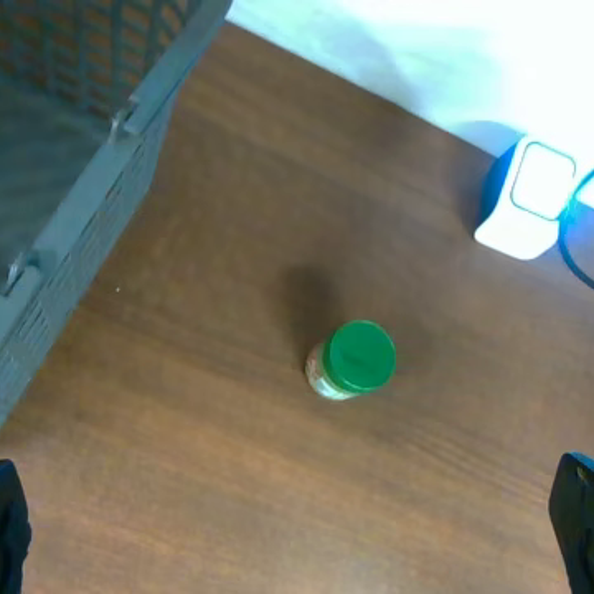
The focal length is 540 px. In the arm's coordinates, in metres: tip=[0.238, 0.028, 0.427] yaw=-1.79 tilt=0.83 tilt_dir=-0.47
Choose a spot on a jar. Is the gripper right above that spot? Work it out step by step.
Jar: pixel (350, 363)
Spot straight below the gripper: (163, 484)
Error right in the picture ~ 0.153 m
Error up in the picture ~ 0.107 m
Picture right, in the arm's axes = (cos(yaw), sin(yaw)) = (cos(-1.79), sin(-1.79)) = (-0.217, -0.976)
Picture up, in the arm's axes = (-sin(yaw), cos(yaw)) = (0.976, -0.217)
Move = error right * picture right + error up * picture up = 0.153 * (-0.217, -0.976) + 0.107 * (0.976, -0.217) = (0.071, -0.173) m
New position = tip + move = (0.238, 0.028) + (0.071, -0.173) = (0.309, -0.145) m
Length of the move = sqrt(0.071**2 + (-0.173)**2) = 0.187 m
Lined up (within 0.02 m)? 0.187 >= 0.02, so no
